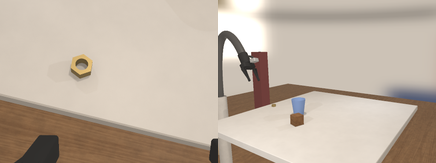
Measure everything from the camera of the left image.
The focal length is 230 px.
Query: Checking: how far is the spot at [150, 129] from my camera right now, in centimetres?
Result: 29.4 cm
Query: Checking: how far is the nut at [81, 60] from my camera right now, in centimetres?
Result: 31.0 cm
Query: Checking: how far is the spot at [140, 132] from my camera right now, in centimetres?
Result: 30.8 cm
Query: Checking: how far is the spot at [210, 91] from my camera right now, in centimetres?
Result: 32.3 cm
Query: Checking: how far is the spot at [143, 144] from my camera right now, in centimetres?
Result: 122.2 cm
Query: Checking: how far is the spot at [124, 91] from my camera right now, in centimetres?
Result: 30.9 cm
